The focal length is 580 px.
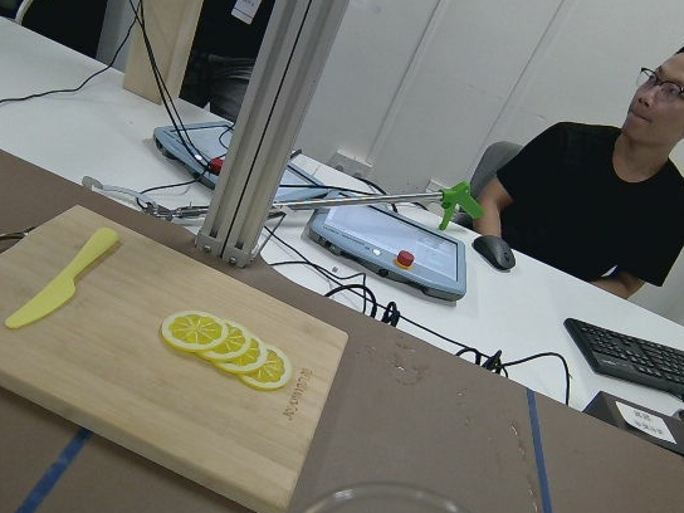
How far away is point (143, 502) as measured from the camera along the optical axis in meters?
0.398

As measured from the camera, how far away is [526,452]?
60.7 cm

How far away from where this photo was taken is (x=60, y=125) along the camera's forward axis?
101.8 centimetres

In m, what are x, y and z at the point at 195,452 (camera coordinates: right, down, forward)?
(-0.109, 0.146, 0.428)

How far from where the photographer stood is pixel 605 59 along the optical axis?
2.270m

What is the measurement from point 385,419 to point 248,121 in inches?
12.87

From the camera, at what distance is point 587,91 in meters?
2.330

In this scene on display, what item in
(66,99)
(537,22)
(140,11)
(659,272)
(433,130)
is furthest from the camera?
(433,130)

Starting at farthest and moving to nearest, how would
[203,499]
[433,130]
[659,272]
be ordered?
1. [433,130]
2. [659,272]
3. [203,499]

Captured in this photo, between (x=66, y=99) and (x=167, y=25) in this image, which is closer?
(x=66, y=99)

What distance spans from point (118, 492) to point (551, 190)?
1.420m

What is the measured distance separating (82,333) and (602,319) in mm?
1069

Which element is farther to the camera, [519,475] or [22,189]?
[22,189]

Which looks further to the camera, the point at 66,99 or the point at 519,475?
the point at 66,99

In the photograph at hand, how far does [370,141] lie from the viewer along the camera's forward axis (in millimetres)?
2561

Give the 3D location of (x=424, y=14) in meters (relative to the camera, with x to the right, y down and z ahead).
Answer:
(0.322, -0.949, 2.301)

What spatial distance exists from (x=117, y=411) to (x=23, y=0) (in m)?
2.255

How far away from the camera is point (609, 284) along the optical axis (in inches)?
62.44

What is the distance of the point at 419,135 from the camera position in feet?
8.251

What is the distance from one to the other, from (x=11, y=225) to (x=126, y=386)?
0.250 metres

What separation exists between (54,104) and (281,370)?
0.822 meters

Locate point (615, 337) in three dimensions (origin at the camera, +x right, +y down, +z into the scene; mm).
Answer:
(528, 157, 1135)

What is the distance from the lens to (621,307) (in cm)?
132.6
